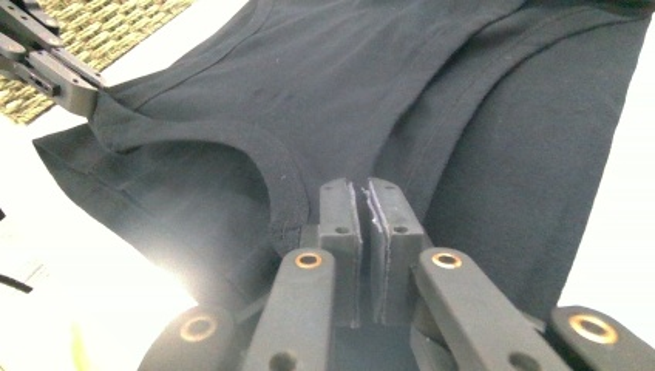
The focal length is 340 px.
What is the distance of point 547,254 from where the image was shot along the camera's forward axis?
12.5 centimetres

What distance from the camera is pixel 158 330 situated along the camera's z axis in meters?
0.161

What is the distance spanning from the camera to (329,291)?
2.42 inches

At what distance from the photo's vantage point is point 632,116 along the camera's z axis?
166 millimetres

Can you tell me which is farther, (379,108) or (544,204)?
(379,108)

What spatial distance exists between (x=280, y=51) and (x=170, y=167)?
12.9cm

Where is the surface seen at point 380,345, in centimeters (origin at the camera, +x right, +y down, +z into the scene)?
(1.8, 5.4, 11.3)

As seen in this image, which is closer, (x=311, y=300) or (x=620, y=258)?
(x=311, y=300)

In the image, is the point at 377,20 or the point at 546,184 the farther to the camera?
the point at 377,20

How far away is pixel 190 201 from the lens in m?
0.202

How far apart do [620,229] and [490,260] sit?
61 mm

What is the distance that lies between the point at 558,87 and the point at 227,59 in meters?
0.245

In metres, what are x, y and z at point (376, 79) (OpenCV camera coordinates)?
(0.033, -0.070, 0.223)

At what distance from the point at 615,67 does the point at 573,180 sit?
0.086 meters

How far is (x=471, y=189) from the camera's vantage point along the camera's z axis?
164 millimetres

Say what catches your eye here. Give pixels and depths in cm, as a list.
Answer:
- shirt (371, 85): 22.0 cm

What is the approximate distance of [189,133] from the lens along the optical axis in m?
0.216

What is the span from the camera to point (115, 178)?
0.774 feet
